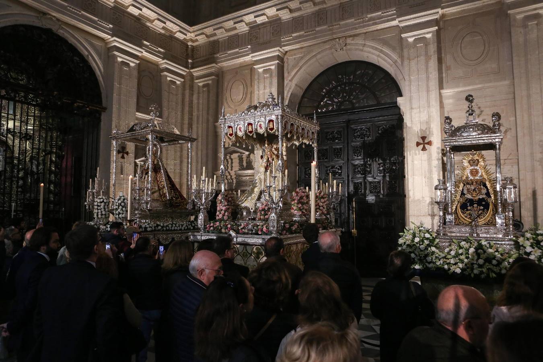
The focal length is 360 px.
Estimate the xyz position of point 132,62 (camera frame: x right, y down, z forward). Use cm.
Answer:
(-433, -372, 1130)

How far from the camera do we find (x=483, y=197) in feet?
24.5

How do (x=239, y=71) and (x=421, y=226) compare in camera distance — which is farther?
(x=239, y=71)

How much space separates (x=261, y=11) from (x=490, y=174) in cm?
825

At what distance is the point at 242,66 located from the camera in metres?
12.7

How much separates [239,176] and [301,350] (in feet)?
36.5

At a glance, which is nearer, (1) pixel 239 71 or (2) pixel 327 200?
(2) pixel 327 200

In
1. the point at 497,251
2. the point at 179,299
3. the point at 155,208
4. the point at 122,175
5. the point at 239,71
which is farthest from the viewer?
the point at 239,71

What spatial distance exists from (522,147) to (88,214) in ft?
35.9

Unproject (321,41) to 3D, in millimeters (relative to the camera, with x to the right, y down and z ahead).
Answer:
(1500, -4220, 10914)

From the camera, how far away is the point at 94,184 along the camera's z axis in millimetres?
10055

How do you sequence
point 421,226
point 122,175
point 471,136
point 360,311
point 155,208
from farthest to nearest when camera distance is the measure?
point 122,175 → point 155,208 → point 471,136 → point 421,226 → point 360,311

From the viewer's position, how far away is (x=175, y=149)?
12547mm

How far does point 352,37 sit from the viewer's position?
34.7ft

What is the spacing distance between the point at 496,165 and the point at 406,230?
10.1ft

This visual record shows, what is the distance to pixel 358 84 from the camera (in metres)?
11.1

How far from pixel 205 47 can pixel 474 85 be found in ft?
29.4

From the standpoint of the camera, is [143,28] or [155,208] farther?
[143,28]

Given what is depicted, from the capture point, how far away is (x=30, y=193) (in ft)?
29.3

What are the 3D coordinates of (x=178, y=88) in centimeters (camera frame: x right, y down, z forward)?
(-333, -333, 1299)

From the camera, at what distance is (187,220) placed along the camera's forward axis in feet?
31.4

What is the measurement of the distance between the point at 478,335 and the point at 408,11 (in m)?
9.58

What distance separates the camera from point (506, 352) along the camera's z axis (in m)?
1.09
